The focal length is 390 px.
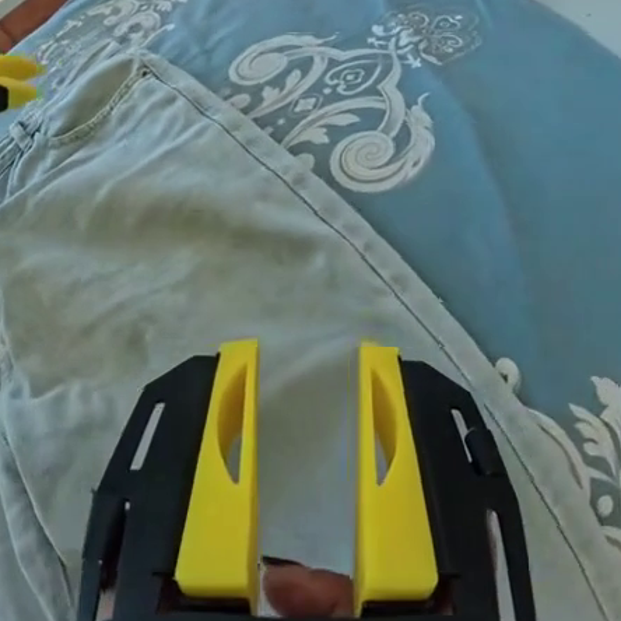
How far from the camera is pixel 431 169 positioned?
28.0 cm

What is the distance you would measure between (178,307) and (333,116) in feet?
0.657

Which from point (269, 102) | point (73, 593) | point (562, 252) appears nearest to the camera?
point (73, 593)

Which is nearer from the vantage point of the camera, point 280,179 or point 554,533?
point 554,533

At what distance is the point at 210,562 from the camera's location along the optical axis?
57mm

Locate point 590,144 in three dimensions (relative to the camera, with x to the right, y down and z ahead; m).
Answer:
(0.237, -0.149, 0.271)

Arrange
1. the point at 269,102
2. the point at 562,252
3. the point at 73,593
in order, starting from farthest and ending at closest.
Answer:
the point at 269,102, the point at 562,252, the point at 73,593

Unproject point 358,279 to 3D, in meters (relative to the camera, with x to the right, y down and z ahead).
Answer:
(0.030, -0.020, 0.240)

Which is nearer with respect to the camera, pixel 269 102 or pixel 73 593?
pixel 73 593

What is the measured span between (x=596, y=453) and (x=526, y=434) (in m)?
0.053

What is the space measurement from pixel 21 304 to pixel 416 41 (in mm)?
431

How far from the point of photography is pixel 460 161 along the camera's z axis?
27.9cm

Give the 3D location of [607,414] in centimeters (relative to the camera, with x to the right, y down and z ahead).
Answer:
(19.4, 6.2, 20.5)

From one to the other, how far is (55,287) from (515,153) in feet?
1.260

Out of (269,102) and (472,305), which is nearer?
(472,305)

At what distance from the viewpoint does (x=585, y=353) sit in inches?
8.65

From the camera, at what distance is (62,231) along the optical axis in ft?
0.972

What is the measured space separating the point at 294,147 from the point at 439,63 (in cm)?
16.7

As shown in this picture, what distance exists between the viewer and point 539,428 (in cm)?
21.0

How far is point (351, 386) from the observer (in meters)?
0.234

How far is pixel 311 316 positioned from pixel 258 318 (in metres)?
0.036

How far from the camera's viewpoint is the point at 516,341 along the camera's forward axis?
0.753 ft

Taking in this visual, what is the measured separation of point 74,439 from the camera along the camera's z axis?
0.227 meters
